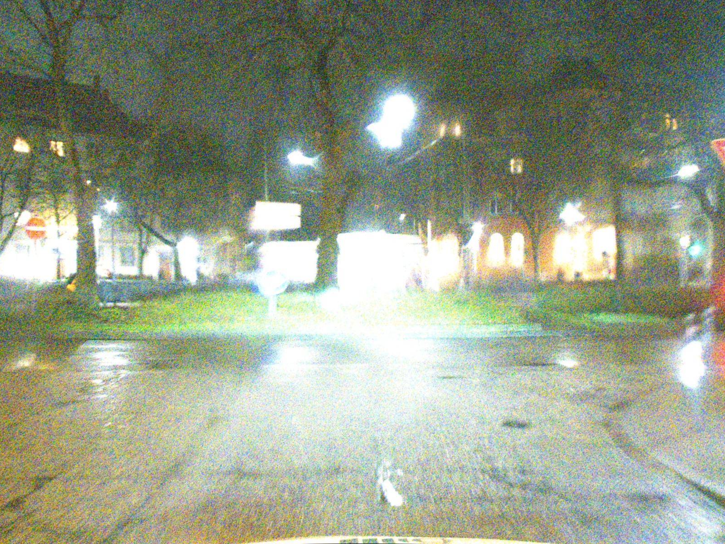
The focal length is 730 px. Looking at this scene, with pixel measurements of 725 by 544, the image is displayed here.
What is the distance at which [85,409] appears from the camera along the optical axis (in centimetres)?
818

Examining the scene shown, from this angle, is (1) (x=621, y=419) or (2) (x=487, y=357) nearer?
(1) (x=621, y=419)

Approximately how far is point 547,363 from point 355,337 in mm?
6159

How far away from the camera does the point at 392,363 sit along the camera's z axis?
39.2ft

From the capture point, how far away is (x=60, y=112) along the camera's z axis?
64.6 feet

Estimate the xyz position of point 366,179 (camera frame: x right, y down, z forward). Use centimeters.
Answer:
(14, -289, 2400)

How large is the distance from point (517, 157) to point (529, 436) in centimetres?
1316

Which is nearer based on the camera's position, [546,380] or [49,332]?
[546,380]

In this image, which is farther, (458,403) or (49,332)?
(49,332)

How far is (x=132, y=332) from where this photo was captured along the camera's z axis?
57.6 feet

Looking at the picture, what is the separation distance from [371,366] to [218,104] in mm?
12482

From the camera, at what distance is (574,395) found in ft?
29.7

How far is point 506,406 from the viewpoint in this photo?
8218 millimetres

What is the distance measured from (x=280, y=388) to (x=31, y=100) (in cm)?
1471

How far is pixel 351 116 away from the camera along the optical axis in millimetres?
19152

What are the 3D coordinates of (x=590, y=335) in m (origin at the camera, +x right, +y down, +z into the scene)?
(5.48, 1.45, 17.62)

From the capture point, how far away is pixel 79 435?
6860 mm

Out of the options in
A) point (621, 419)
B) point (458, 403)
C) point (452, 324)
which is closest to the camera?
point (621, 419)

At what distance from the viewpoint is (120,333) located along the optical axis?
57.7ft

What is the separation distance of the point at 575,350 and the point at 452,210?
42.7 meters

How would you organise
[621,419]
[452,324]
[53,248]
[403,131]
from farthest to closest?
[403,131], [53,248], [452,324], [621,419]

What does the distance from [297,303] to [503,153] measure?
6647mm

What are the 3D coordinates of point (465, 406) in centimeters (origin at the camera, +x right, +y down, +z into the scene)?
(115, 143, 816)
